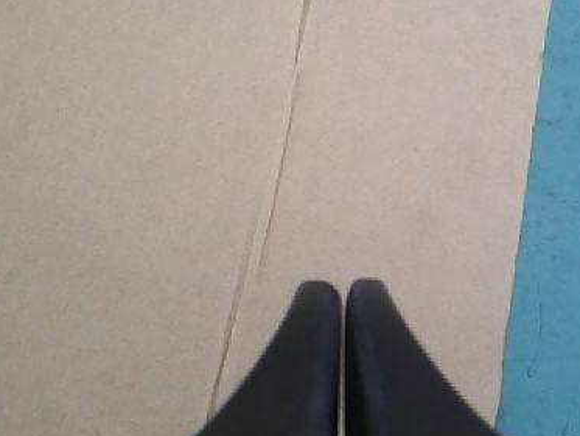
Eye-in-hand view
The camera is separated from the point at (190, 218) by 11.9 inches.
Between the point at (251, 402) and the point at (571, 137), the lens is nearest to the point at (251, 402).
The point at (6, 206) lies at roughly 12.1 inches from the camera.
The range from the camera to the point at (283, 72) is 12.3 inches.
